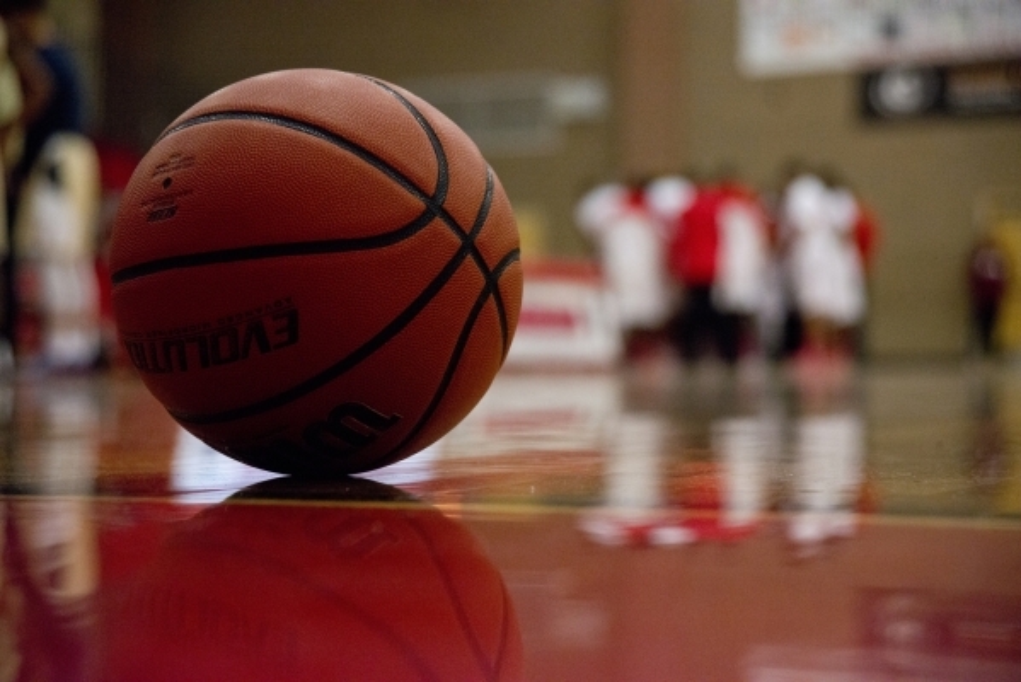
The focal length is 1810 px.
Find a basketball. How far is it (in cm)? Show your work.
Pixel: (314, 271)
Opposite edges: (133, 176), (495, 370)
Size in pixels = √((495 - 133)² + (370 - 176)²) = 411 px
Physical size ≈ 24.0 cm
Distance = focal length · physical size / size in pixels = 1810 · 24.0 / 411 = 105.7 cm
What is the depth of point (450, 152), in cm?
108.5
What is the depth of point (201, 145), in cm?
106.2
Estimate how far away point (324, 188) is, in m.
1.053
